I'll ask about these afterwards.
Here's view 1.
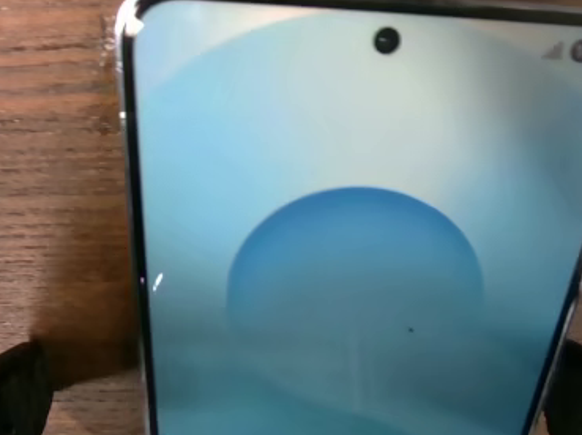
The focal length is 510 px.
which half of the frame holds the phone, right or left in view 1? right
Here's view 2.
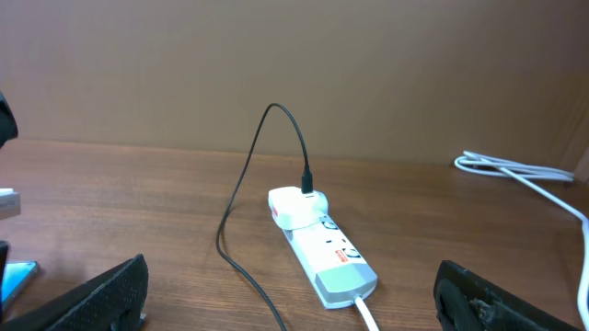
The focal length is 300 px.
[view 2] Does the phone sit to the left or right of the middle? left
